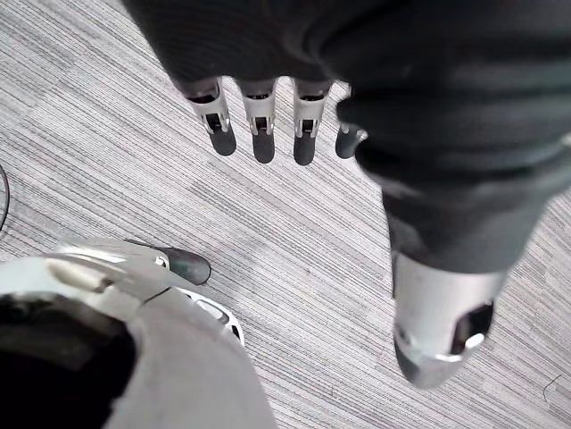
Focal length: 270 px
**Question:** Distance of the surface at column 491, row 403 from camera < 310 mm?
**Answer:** No.

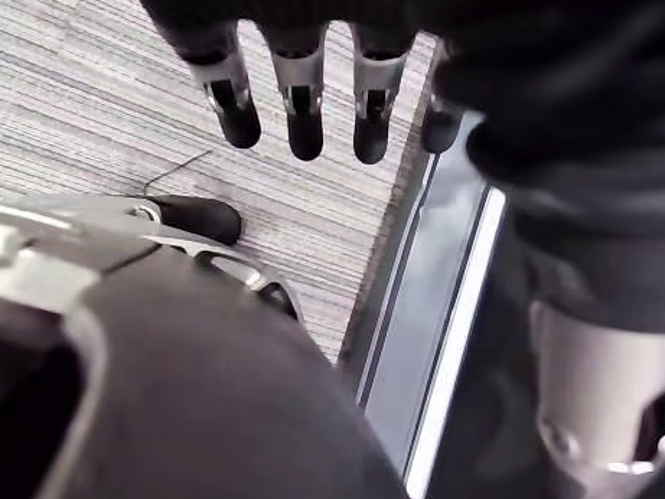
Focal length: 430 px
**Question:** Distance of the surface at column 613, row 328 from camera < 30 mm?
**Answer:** No.

